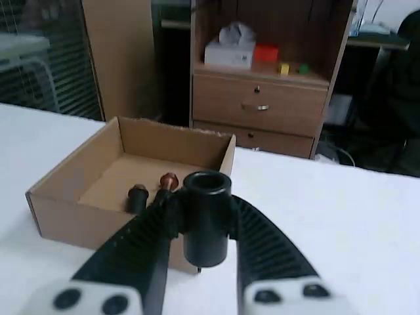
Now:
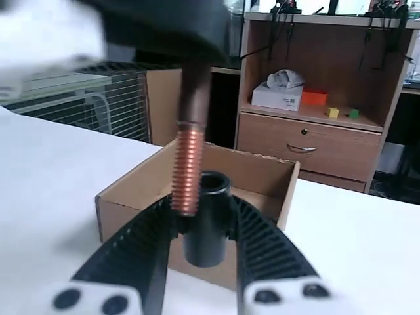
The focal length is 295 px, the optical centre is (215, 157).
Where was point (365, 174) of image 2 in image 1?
[314, 130]
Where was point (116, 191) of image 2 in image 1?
[50, 184]
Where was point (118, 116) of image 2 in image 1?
[63, 83]
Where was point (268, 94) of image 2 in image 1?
[221, 51]
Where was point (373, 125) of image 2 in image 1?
[320, 81]
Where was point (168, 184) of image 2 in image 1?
[110, 165]
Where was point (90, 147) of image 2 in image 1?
[26, 129]
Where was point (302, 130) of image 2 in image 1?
[255, 89]
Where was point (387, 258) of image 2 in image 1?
[312, 219]
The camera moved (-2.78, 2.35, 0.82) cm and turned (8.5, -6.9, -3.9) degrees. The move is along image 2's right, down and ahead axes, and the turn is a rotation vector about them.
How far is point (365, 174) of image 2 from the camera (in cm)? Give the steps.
Match in image 1: (314, 130)
Lens distortion: small
Without the rotation = (314, 130) rotated by (-8.5, 6.9, 3.9) degrees = (356, 182)
Parallax in x = 356 - 365 = -9 px, too small to triangulate
Depth ≈ 106.1 cm
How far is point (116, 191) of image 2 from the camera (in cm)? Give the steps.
Match in image 1: (50, 184)
Lens distortion: small
Without the rotation = (50, 184) rotated by (-8.5, 6.9, 3.9) degrees = (88, 216)
Parallax in x = 88 - 116 = -28 px
Pixels from centre = 88 - 215 = -127 px
Depth = (focal length * move right - pixels from centre * move ahead) / parallax = (295 * (-2.78) - (-127) * 0.82) / (-28) = (-820.1 - (-104.14)) / (-28) = -715.96 / (-28) = 25.6 cm
